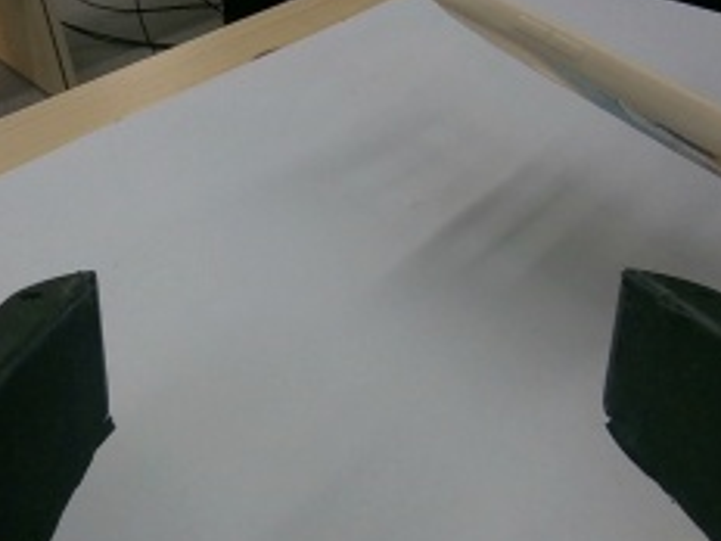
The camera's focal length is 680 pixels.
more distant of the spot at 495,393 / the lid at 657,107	spot at 495,393
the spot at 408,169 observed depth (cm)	36.9
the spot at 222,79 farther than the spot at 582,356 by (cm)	16.5
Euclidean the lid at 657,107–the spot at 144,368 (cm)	20.2
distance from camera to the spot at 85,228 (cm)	32.3
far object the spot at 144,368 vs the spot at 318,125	spot at 318,125
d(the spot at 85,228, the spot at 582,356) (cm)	23.6
